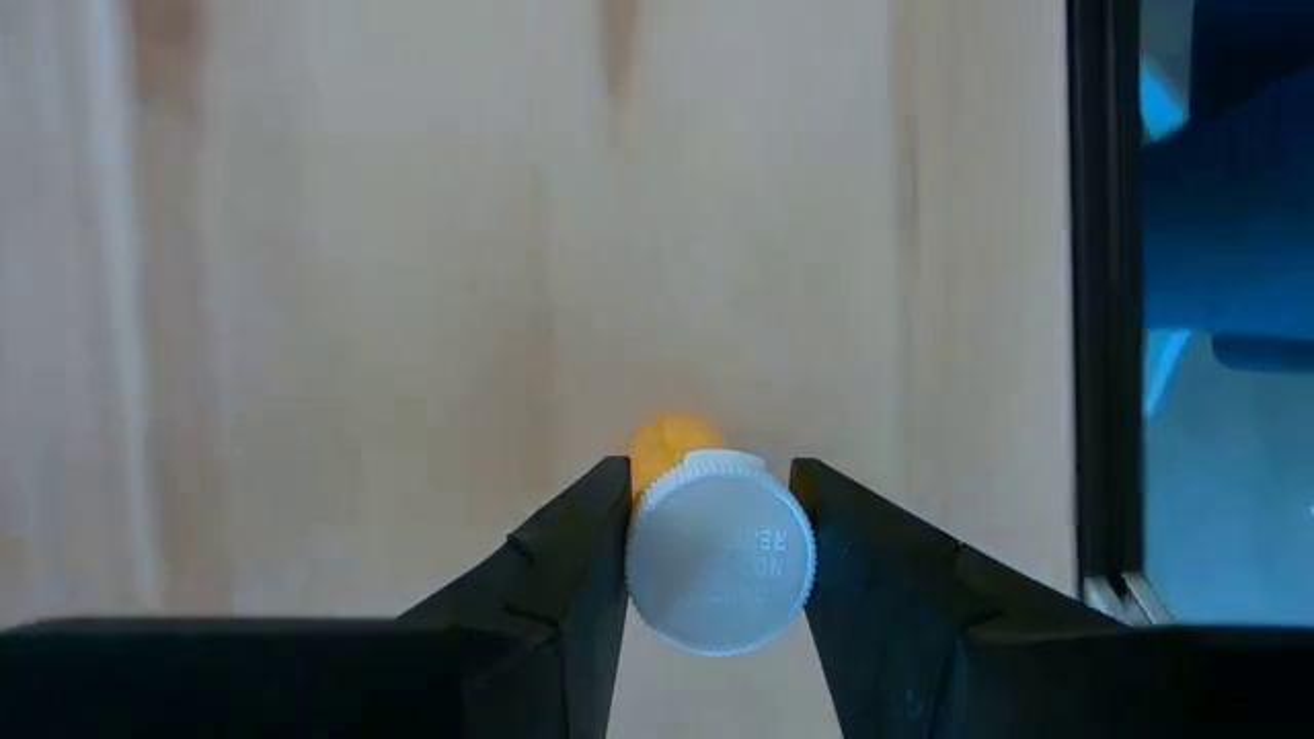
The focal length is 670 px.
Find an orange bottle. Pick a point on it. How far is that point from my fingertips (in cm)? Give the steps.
Where the fingertips would meet: at (722, 491), depth ≈ 11.0 cm
Orange bottle: at (709, 553), depth ≈ 8.6 cm
Ahead = object depth - fingertip depth = 8.6 - 11.0 = -2.4 cm
Right of the fingertips ≈ -0.4 cm
Down from the fingertips ≈ 0.4 cm
Total distance = sqrt(ahead^2 + right^2 + down^2) = sqrt((-2.4)^2 + (-0.4)^2 + 0.4^2) = 2.5 cm
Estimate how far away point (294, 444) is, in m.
0.153
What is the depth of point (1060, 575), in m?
0.189
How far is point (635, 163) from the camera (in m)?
0.162
